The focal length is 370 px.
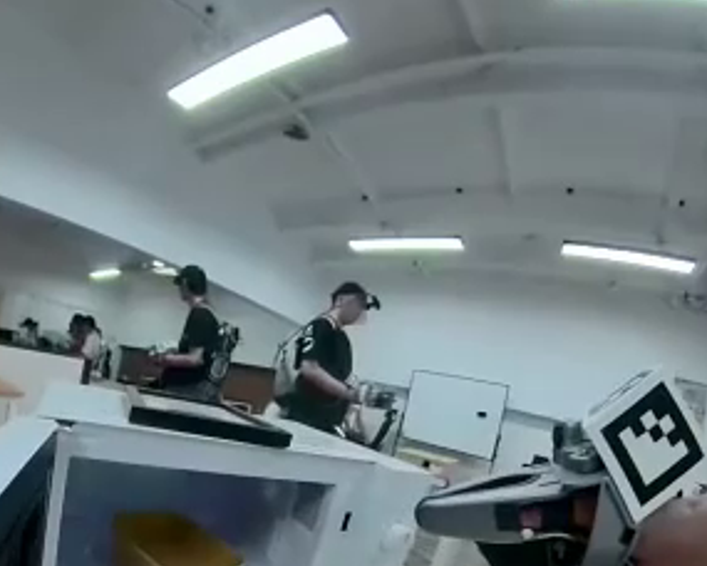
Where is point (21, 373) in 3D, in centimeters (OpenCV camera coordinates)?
(-253.3, 54.3, 211.6)

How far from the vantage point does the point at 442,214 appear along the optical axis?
4.826 metres

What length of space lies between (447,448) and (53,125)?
5.357 m

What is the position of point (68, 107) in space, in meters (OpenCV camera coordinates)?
(-2.266, -1.753, 2.755)

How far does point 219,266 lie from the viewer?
4.310 metres

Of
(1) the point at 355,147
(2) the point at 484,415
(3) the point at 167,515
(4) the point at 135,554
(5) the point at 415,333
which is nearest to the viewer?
(4) the point at 135,554

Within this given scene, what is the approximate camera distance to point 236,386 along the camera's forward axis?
546.8 centimetres

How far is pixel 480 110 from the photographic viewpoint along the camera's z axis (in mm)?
3352

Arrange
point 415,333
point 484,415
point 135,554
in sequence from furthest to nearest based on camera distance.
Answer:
point 415,333 → point 484,415 → point 135,554

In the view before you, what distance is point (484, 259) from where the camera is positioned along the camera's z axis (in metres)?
5.174

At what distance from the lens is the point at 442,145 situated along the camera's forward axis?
381.9 centimetres

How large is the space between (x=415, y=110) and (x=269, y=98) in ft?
4.137

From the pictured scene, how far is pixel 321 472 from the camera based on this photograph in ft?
1.172

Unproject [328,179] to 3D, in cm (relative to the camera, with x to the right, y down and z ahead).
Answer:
(-24.6, -117.1, 455.2)

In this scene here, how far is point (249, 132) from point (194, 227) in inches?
44.96

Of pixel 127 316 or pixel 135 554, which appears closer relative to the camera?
pixel 135 554

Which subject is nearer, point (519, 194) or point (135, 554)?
point (135, 554)

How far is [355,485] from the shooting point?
0.389m

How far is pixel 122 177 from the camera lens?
323.7 cm

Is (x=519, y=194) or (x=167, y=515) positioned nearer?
(x=167, y=515)

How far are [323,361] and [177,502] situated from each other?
1754mm

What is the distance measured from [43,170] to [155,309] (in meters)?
3.181

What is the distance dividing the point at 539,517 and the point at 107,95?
4209 millimetres
